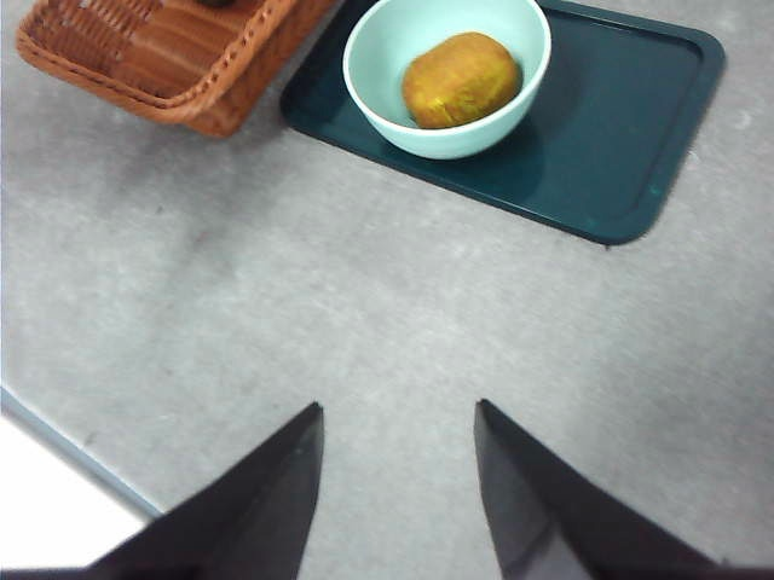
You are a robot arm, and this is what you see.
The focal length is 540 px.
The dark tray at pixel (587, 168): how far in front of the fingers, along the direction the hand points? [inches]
9.3
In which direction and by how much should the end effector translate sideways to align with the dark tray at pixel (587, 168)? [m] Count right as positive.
0.116
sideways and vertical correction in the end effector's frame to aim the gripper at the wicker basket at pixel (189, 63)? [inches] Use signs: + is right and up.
(-6.5, 3.2)
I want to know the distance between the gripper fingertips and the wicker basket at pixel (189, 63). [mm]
408
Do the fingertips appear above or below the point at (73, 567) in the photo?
Above
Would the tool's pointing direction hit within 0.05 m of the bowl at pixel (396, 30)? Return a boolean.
False
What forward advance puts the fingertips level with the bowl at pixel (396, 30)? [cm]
28.9
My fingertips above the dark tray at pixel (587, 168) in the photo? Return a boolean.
False
